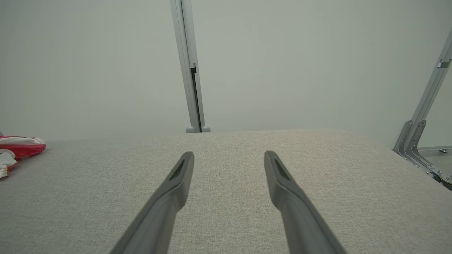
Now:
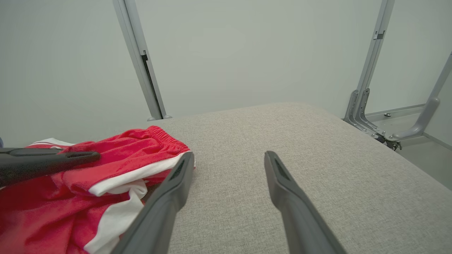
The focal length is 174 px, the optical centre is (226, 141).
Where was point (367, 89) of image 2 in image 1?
[423, 121]
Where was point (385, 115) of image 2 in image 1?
[441, 151]
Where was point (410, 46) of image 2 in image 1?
out of view
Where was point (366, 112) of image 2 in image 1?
[419, 146]
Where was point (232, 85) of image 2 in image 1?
[274, 103]
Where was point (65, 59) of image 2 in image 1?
[123, 66]
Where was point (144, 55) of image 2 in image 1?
[193, 68]
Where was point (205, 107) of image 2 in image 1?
[243, 122]
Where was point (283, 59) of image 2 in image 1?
[331, 82]
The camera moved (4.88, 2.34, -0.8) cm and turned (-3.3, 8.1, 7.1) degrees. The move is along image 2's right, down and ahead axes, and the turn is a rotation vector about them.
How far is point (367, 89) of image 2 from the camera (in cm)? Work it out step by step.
Same point in image 1: (423, 121)
Lens distortion: too large to triangulate
Depth by eye: about 86.5 cm
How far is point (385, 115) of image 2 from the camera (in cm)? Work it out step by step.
Same point in image 1: (441, 151)
Lens distortion: too large to triangulate
Depth by eye: about 100.1 cm
